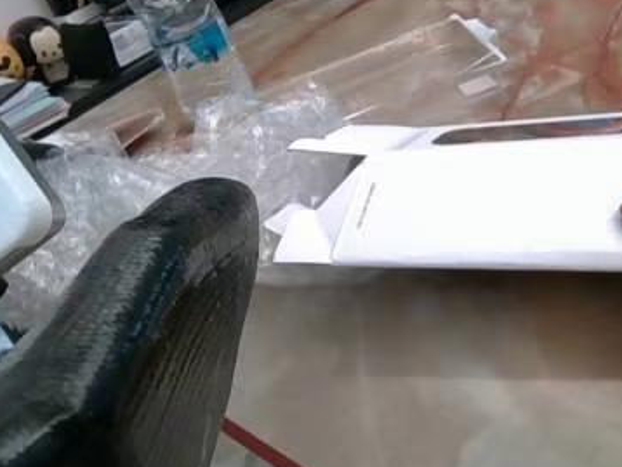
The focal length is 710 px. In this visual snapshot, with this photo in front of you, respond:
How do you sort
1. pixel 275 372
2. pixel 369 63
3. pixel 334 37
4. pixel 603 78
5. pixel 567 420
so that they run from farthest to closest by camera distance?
pixel 334 37 → pixel 369 63 → pixel 603 78 → pixel 275 372 → pixel 567 420

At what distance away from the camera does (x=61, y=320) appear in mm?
64

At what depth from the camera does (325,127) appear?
0.325m

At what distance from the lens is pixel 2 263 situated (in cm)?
17.5

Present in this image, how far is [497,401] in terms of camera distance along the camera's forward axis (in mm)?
216

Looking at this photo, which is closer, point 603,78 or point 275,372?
point 275,372

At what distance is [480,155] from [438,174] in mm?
18

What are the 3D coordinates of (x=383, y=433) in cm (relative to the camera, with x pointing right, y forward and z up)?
(2.3, 22.5, -6.4)

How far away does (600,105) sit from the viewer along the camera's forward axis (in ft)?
1.095

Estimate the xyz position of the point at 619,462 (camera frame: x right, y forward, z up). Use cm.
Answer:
(8.4, 18.4, -6.3)

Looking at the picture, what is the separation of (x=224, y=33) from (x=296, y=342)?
0.272 m

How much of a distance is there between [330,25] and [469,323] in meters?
0.412

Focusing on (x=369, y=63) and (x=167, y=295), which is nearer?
(x=167, y=295)

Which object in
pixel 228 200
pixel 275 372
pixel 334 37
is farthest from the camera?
pixel 334 37

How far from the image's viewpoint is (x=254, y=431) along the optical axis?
0.248 meters

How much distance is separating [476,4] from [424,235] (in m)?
0.333

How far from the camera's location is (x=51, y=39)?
1.446 metres

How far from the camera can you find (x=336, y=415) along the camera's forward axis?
23.8cm

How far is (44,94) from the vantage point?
1.170m

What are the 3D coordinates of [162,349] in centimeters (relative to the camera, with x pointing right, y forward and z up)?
(-1.4, 6.6, -1.1)

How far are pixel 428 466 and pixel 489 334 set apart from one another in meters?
0.055

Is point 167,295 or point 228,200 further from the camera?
point 228,200

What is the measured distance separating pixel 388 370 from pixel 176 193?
0.172 m
